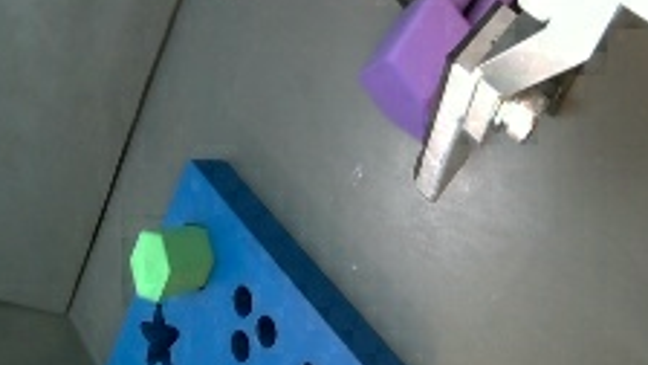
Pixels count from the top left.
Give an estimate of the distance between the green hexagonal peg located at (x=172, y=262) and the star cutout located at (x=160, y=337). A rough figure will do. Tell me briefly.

They're about 0.11 m apart.

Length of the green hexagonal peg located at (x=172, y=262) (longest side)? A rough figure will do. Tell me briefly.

Looks like 0.06 m.

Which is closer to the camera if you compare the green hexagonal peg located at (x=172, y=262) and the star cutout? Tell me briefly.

It's the green hexagonal peg.

